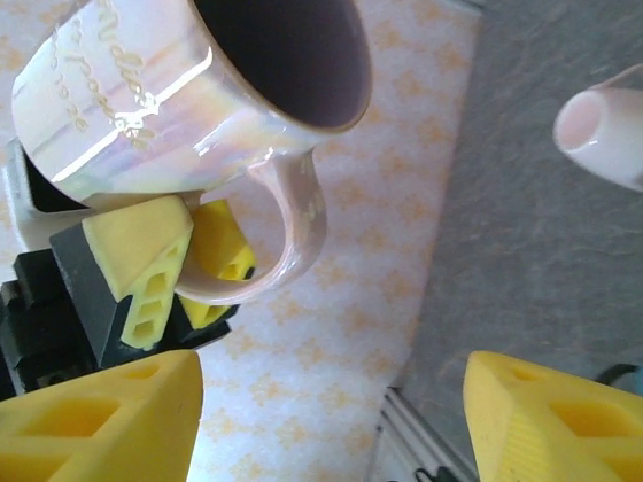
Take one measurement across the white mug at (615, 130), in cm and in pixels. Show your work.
Physical span ~ 9.6 cm
Endpoints: (600, 84), (635, 190)
Span in pixels = sqrt((635 - 600)**2 + (190 - 84)**2) = 112 px
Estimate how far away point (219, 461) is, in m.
0.746
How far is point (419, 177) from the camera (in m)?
0.817
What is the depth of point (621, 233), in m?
0.422
